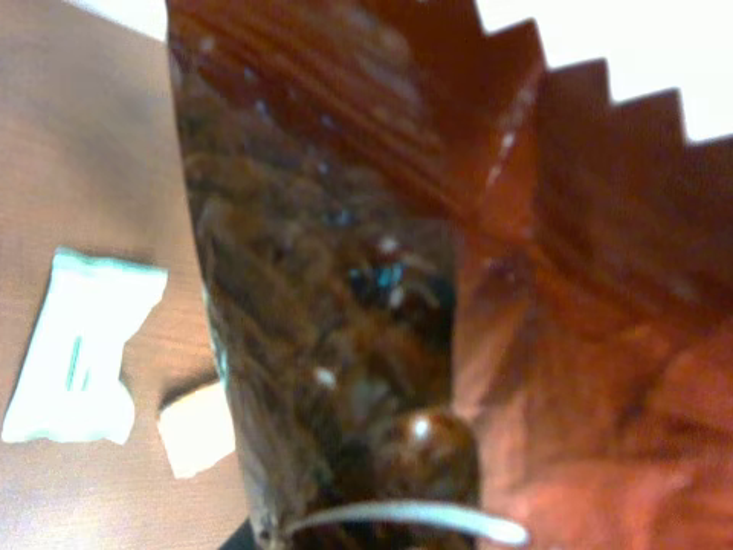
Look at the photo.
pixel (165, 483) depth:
16 inches
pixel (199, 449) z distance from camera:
16 inches
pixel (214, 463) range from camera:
17 inches
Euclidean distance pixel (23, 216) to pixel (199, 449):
9 inches
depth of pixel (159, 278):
17 inches
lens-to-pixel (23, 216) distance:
15 inches
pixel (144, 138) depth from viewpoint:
17 inches
